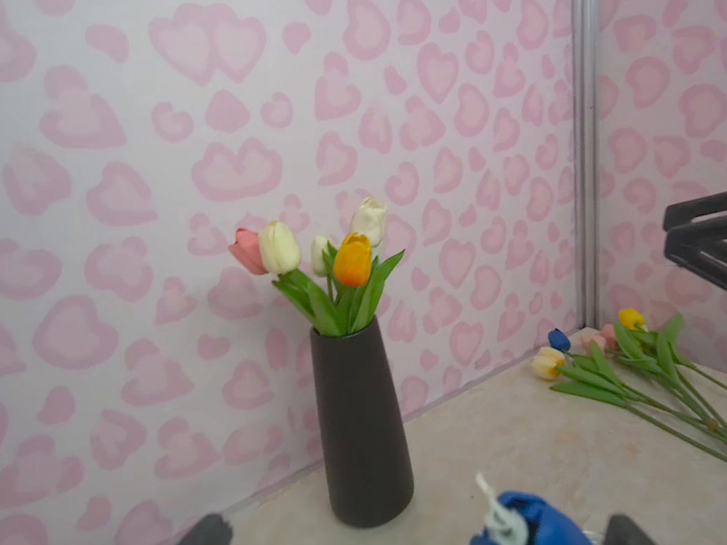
length of the black vase: 20 centimeters
the green leaf at pixel 577,389 depth (from camera): 70 centimeters
the black vase est. width: 8 centimeters
